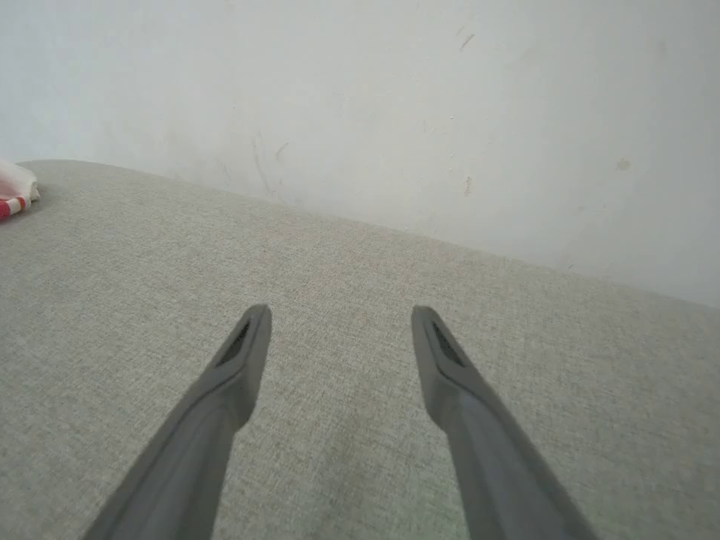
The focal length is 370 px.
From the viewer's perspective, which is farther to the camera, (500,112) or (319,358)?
(500,112)

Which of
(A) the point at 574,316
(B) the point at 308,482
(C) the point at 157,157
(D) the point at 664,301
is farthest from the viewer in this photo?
(C) the point at 157,157

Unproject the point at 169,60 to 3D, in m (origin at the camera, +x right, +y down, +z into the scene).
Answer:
(-0.237, -0.260, 0.439)

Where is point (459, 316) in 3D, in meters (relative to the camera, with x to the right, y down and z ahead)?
(0.051, 0.024, 0.196)

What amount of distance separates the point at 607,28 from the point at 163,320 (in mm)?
359

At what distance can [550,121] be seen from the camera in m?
0.322

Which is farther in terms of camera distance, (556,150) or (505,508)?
(556,150)

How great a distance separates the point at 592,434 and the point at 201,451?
142mm

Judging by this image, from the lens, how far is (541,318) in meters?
0.201

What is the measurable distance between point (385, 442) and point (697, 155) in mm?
339

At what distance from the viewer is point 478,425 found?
7.0 cm

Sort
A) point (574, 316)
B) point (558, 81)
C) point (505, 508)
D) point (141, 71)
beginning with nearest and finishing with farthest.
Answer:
point (505, 508), point (574, 316), point (558, 81), point (141, 71)

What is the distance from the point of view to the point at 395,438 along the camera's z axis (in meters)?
0.134

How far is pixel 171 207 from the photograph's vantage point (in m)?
0.296

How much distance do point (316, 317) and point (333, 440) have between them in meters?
0.067

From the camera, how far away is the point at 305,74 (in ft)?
1.257

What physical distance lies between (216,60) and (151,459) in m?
0.467

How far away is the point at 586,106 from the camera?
306 millimetres

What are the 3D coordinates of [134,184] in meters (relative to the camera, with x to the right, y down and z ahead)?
(-0.217, -0.081, 0.340)

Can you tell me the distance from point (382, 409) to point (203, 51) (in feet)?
1.487

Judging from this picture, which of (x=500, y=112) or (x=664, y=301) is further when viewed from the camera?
(x=500, y=112)

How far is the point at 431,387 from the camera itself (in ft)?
0.278

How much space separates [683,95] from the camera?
0.277 metres
